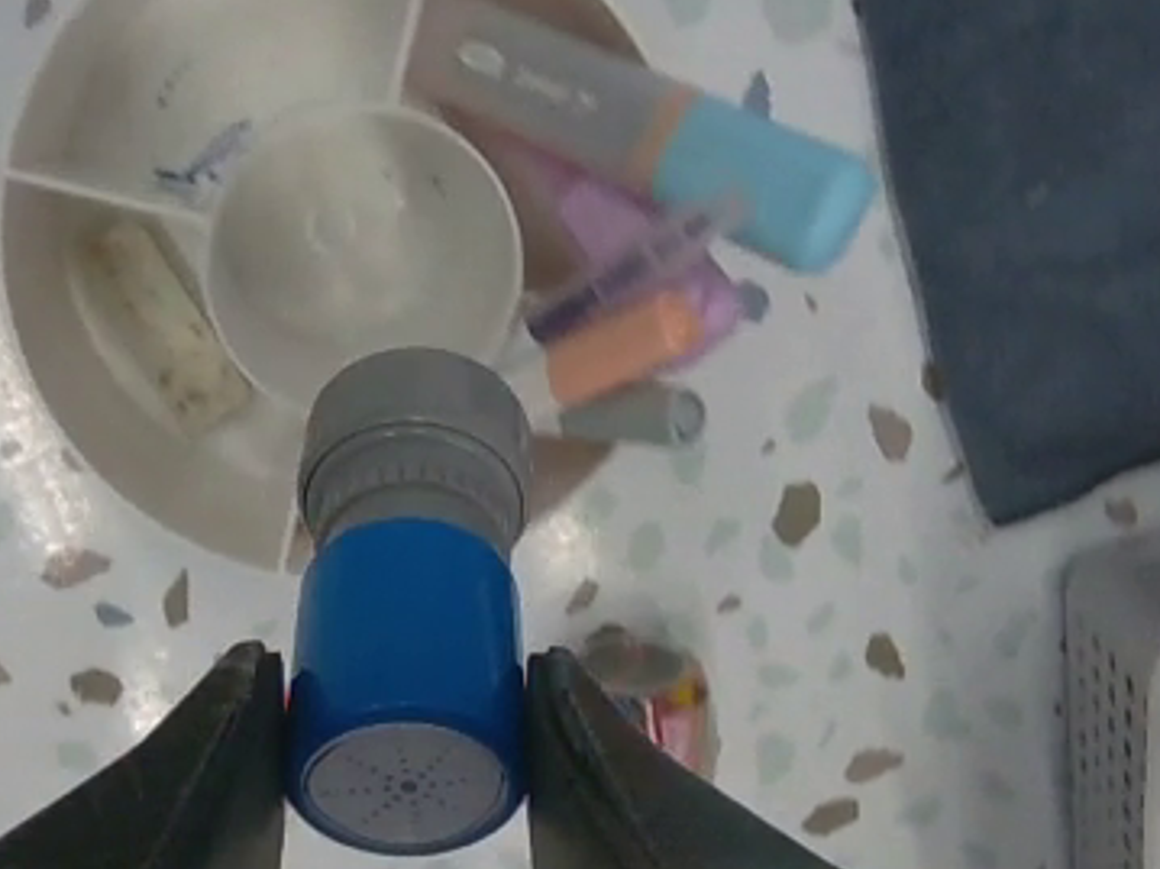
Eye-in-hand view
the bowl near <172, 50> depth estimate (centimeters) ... 28
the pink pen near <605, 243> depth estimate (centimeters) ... 27
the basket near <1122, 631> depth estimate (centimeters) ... 37
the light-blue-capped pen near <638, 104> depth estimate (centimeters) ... 25
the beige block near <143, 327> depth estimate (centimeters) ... 32
